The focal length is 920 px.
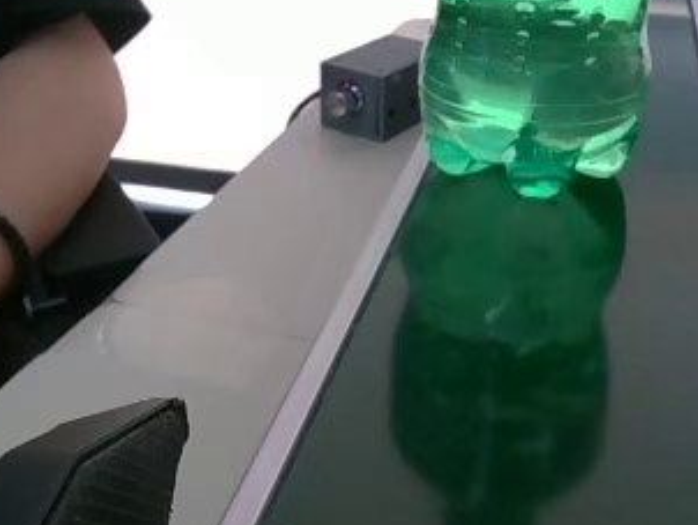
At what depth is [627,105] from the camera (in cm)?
24.2

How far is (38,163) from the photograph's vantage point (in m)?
0.490

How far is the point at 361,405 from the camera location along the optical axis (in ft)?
0.536

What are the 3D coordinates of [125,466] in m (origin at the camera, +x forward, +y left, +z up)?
(0.085, 0.021, -0.019)

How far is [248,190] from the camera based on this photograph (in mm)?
404

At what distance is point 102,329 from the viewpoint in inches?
12.30

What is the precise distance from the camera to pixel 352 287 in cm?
20.4

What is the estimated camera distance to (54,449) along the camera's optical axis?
3.19 inches

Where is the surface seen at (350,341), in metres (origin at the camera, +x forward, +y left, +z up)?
(0.183, 0.000, -0.016)

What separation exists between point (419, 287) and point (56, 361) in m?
0.146

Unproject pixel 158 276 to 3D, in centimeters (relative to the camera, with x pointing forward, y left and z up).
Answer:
(34.3, 7.0, -0.6)

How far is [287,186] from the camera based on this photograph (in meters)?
0.409

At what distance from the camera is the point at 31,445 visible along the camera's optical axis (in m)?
0.083
